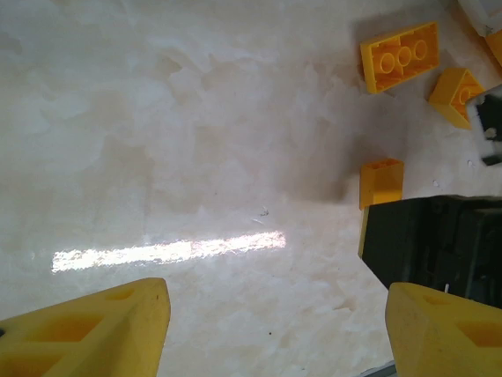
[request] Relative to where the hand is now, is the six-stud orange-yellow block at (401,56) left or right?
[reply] right
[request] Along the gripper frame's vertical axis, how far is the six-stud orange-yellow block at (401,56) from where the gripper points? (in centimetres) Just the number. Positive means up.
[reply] 3.9
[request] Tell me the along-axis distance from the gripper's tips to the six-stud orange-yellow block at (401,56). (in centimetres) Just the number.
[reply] 17.9
